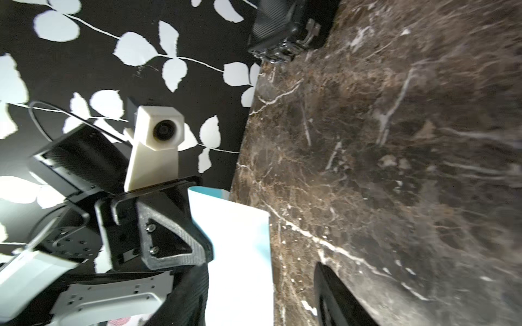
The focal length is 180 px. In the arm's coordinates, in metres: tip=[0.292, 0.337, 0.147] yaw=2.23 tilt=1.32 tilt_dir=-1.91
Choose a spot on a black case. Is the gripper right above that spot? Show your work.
Black case: at (292, 24)
Going straight down, the gripper lands at: (412, 273)
Gap right in the picture ≈ -0.016 m
Gap up in the picture ≈ 0.309 m
Picture right, in the arm's axes = (cos(yaw), sin(yaw)) = (cos(2.23), sin(2.23)) = (-0.612, 0.790)
Picture up, in the arm's axes = (-sin(yaw), cos(yaw)) = (-0.790, -0.612)
Move = gap right * picture right + gap up * picture up = -0.016 * (-0.612, 0.790) + 0.309 * (-0.790, -0.612) = (-0.234, -0.202) m
Target = tip + move = (0.292, 0.337) + (-0.234, -0.202) = (0.058, 0.135) m
Length of the move = sqrt((-0.234)^2 + (-0.202)^2) = 0.309 m
Lined up (within 0.02 m)? 0.309 >= 0.02, so no
